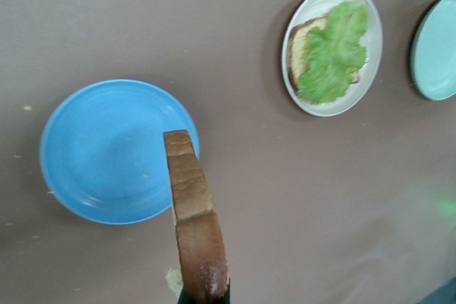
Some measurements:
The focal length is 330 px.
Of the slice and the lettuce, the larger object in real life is the lettuce.
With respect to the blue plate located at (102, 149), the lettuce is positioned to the right in the frame.
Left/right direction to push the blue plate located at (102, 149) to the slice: right.
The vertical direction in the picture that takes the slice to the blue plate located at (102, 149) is up.
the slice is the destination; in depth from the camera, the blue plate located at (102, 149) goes closer
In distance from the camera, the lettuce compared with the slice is farther.
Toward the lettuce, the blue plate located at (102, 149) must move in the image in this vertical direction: up.
